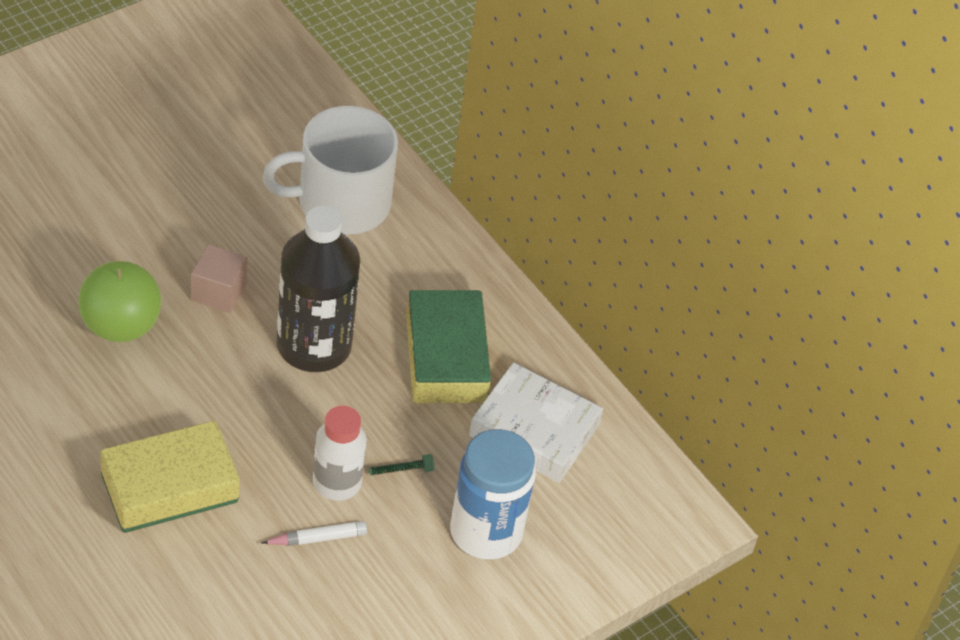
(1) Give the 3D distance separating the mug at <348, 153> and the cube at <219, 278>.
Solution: It comes to 0.7ft.
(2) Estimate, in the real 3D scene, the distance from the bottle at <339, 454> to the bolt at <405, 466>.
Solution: Best guess: 0.3ft.
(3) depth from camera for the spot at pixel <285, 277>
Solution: The camera is 6.5ft from the spot at pixel <285, 277>.
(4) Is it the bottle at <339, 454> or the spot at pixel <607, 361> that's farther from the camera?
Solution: The spot at pixel <607, 361>.
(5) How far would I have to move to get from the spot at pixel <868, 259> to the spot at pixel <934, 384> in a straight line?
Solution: Estimated: 0.5ft.
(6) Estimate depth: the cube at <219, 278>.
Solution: Looks like 6.7ft.
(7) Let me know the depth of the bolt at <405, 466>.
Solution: Estimated at 6.5ft.
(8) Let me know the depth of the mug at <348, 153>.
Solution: Estimated at 7.2ft.
